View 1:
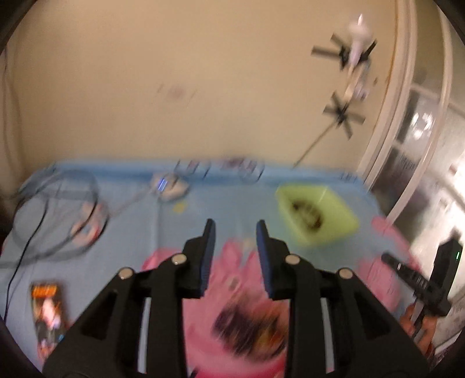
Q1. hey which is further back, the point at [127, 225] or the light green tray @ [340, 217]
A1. The light green tray @ [340, 217]

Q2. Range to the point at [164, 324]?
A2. 0.041 m

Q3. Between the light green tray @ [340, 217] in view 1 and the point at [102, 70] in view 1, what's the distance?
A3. 0.653 m

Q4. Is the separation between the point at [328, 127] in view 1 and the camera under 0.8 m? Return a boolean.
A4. True

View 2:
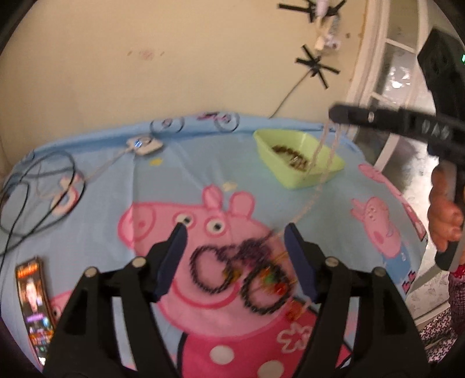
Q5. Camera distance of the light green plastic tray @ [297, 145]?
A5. 0.445 m

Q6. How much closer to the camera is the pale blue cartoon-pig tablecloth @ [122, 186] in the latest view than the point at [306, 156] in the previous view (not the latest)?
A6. 0.277 m

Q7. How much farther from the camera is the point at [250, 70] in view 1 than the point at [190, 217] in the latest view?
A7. 0.105 m

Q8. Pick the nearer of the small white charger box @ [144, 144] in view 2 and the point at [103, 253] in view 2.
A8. The point at [103, 253] in view 2

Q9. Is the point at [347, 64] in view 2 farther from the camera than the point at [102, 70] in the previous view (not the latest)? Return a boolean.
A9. True

